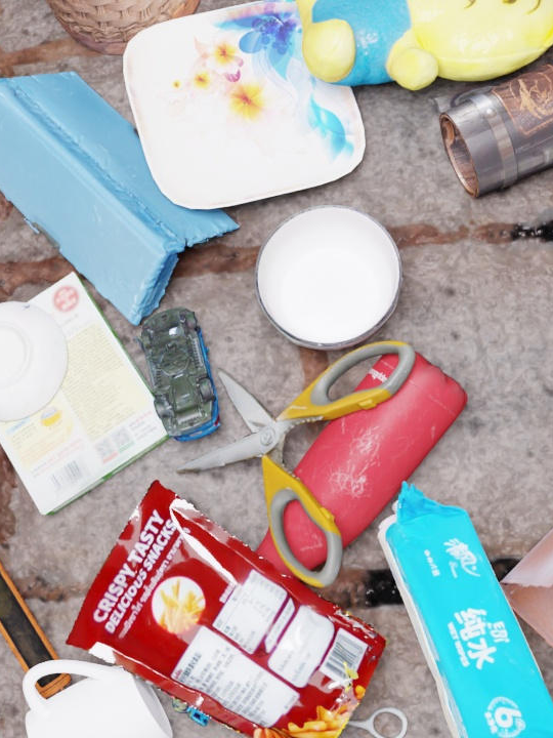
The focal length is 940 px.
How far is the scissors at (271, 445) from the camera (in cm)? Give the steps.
Edge pixels: (402, 341), (312, 587)
Actual span across the view ≈ 19.8 cm
Span in the image = √((402 - 312)² + (587 - 341)²) = 262 px
Distance = focal length × actual span / span in the image = 940 × 19.8 / 262 = 71.0 cm
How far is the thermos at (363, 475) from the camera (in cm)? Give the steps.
Edge pixels: (435, 366), (289, 548)
Actual span across the view ≈ 18.0 cm
Span in the image = √((435 - 289)² + (548 - 366)²) = 233 px
Distance = focal length × actual span / span in the image = 940 × 18.0 / 233 = 72.6 cm
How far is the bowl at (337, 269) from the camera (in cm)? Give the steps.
Edge pixels: (255, 275), (402, 275)
Actual span across the view ≈ 11.8 cm
Span in the image = 402 - 255 = 147 px
Distance = focal length × actual span / span in the image = 940 × 11.8 / 147 = 75.5 cm
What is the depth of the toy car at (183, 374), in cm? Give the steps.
Edge pixels: (164, 310), (196, 439)
Actual span across the view ≈ 11.0 cm
Span in the image = √((196 - 164)² + (439 - 310)²) = 133 px
Distance = focal length × actual span / span in the image = 940 × 11.0 / 133 = 77.7 cm
